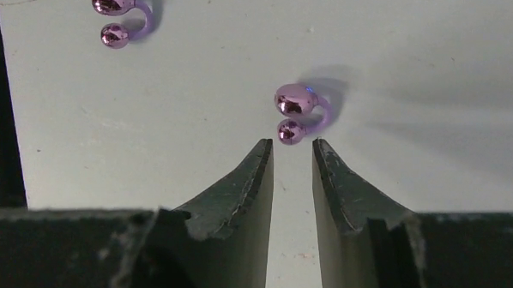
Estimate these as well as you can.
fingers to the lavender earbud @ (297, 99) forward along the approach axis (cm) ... 2.4
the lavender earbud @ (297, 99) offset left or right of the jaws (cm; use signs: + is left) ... -0.2
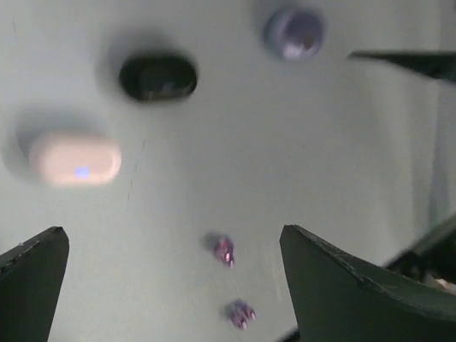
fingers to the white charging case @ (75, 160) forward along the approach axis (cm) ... 10.4
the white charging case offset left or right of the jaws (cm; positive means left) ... +7.2
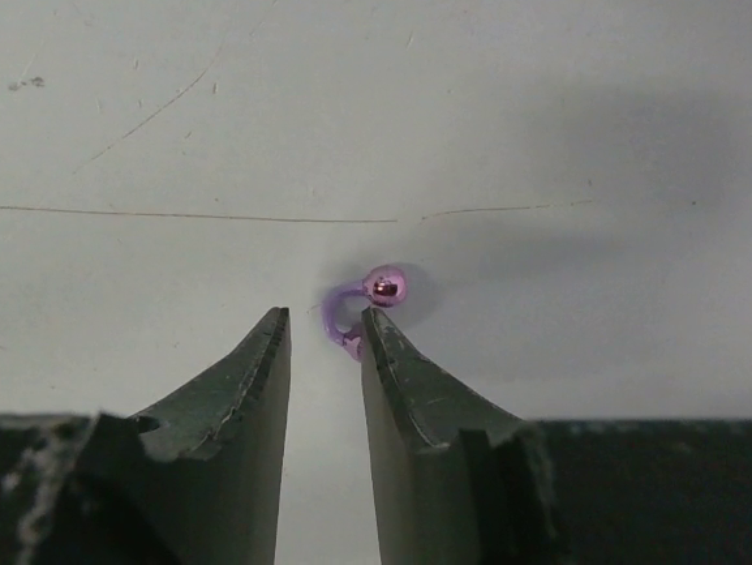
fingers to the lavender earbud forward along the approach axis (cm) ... 2.1
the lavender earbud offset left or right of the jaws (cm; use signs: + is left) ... -1.7
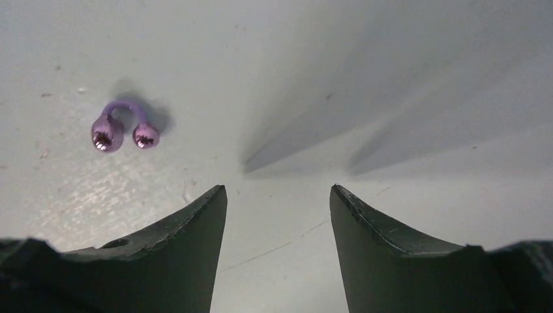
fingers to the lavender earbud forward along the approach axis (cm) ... 1.4
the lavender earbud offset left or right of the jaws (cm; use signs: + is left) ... +8.2
